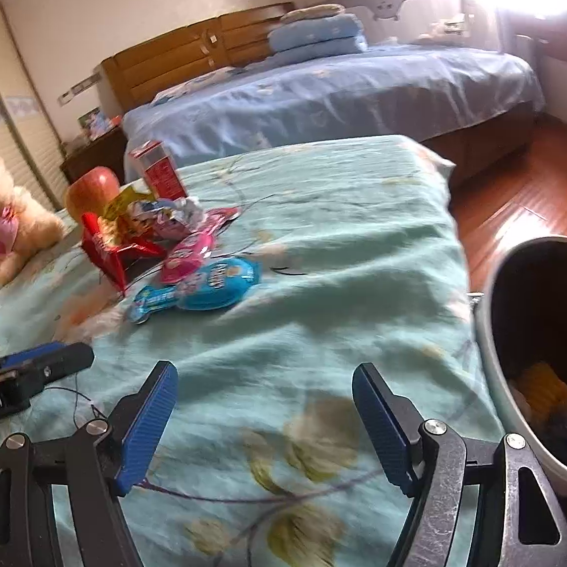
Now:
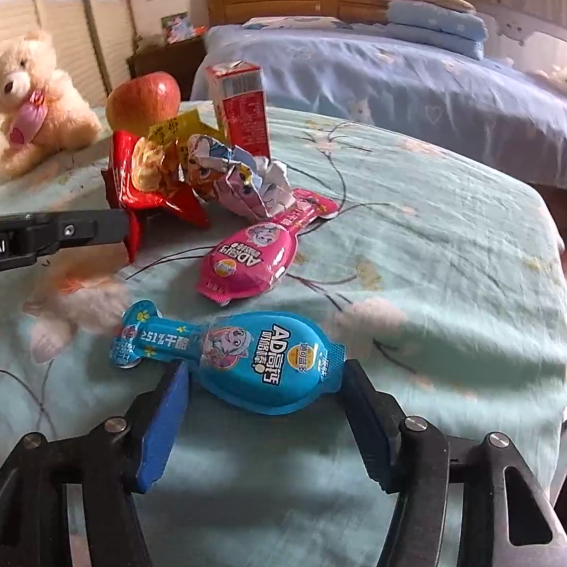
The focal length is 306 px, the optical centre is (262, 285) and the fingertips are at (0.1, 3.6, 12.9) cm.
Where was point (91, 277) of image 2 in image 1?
[94, 308]
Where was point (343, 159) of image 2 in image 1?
[240, 181]
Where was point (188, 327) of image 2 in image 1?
[170, 288]
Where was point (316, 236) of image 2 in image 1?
[227, 231]
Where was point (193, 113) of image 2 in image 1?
[129, 188]
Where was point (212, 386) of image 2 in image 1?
[189, 306]
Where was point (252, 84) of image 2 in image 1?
[160, 154]
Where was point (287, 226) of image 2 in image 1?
[207, 231]
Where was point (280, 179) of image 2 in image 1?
[193, 207]
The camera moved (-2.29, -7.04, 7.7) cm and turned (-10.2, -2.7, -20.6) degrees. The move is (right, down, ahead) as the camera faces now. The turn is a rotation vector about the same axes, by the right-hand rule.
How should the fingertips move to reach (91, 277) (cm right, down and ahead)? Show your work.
Same point in image 1: (94, 308)
Lens distortion: large, but it has little effect on this depth
Corrected for the turn = (94, 308) rotated by (10.2, 2.7, 20.6) degrees = (121, 197)
Disparity in y = 197 - 277 = -80 px
Pixels from centre = 197 - 285 = -88 px
Depth = (focal length · move down - pixels from centre · move ahead) / disparity = (306 · (-7.04) - (-88) · 7.7) / (-80) = (-2154.24 - (-677.6)) / (-80) = -1476.64 / (-80) = 18.5 cm
Right of the camera ≈ -11.7 cm
Down from the camera ≈ -0.6 cm
Offset = (right, down, depth) - fingertips = (-11.7, -0.6, 18.5) - (0.1, 3.6, 12.9) = (-11.8, -4.2, 5.6) cm
Is that point where the fingertips would close? no
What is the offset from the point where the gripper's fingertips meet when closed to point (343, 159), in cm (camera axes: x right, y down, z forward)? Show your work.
Same point in image 1: (240, 181)
Lens distortion: too large to triangulate
Depth ≈ 23.2 cm
Right of the camera ≈ 6.7 cm
Down from the camera ≈ -10.4 cm
Offset = (right, down, depth) - fingertips = (6.7, -10.4, 23.2) - (0.1, 3.6, 12.9) = (6.6, -14.0, 10.3) cm
Is that point where the fingertips would close? no
